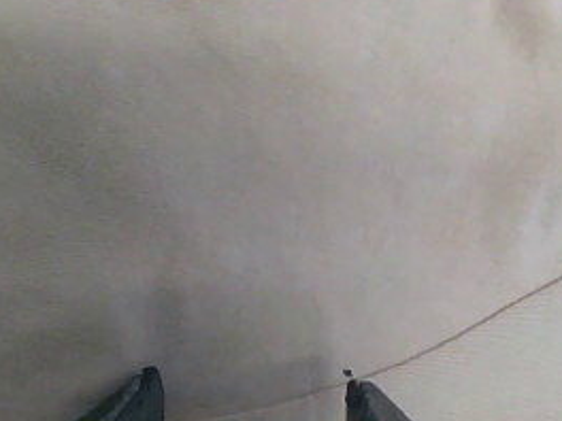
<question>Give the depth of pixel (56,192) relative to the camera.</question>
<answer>13.8 cm</answer>
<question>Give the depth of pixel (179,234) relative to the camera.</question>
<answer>15.1 cm</answer>
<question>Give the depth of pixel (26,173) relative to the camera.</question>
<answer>13.5 cm</answer>
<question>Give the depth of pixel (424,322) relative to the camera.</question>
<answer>18.4 cm</answer>
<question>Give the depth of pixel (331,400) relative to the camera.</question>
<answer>17.4 cm</answer>
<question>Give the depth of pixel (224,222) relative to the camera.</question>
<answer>15.6 cm</answer>
